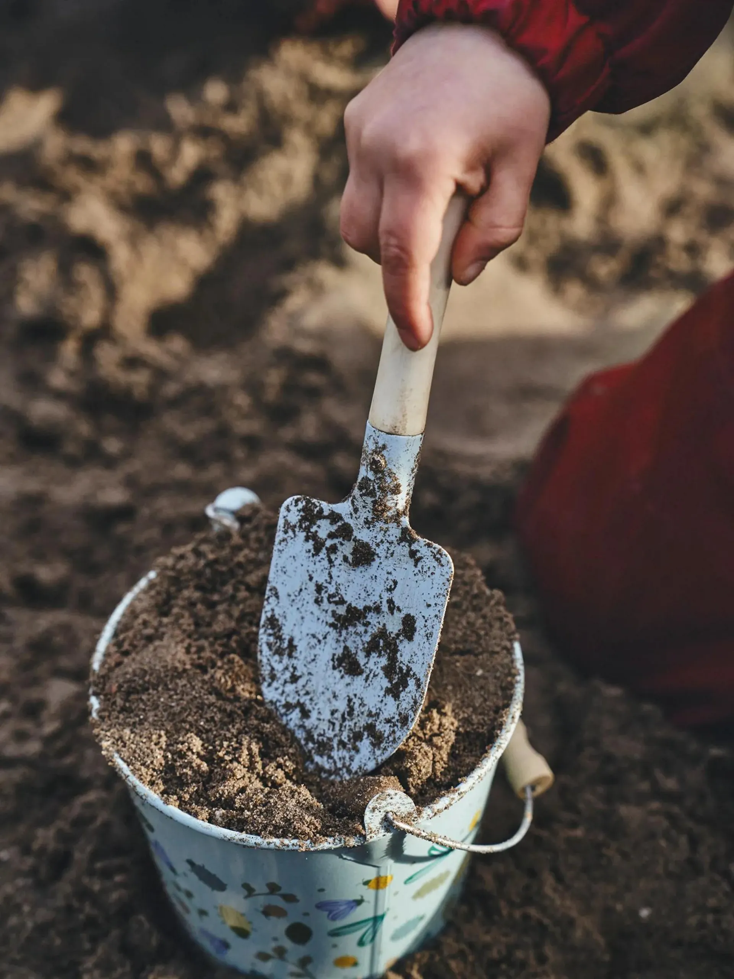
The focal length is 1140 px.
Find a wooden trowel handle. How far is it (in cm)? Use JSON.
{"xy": [417, 364], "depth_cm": 34.4}
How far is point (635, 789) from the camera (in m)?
0.47
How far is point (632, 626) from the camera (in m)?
0.48
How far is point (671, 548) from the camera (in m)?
0.46
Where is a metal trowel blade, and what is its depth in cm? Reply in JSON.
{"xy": [352, 616], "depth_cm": 37.6}
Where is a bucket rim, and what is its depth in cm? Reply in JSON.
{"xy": [286, 841], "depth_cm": 33.0}
